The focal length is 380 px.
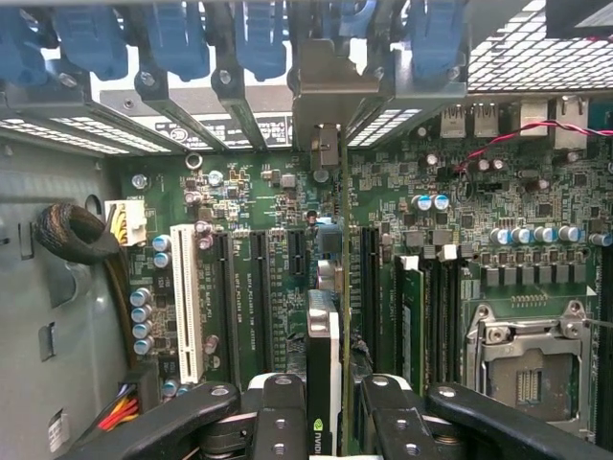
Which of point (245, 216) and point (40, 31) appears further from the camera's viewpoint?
point (245, 216)

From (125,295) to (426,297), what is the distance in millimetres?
170

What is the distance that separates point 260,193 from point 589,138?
0.191 metres

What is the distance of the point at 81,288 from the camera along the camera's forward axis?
169mm

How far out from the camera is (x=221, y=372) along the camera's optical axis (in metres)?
0.217

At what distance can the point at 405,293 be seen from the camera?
0.660 feet

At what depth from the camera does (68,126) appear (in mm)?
123

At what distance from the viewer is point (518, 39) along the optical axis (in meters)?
0.116

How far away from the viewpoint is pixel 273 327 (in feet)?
0.711

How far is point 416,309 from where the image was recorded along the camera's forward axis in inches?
7.56

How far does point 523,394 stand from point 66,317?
0.823 feet

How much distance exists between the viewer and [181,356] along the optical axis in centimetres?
20.3

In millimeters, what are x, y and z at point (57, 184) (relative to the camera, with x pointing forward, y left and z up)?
(163, 108, 22)

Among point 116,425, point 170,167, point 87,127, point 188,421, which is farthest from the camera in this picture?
point 170,167

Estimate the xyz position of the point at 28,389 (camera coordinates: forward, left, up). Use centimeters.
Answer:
(14.2, 10.5, -5.9)

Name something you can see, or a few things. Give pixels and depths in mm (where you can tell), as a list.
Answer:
- processor socket [522, 359]: 221 mm
- gpu [328, 335]

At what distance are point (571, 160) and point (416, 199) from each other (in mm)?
86

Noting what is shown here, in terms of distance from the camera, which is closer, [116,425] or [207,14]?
[207,14]
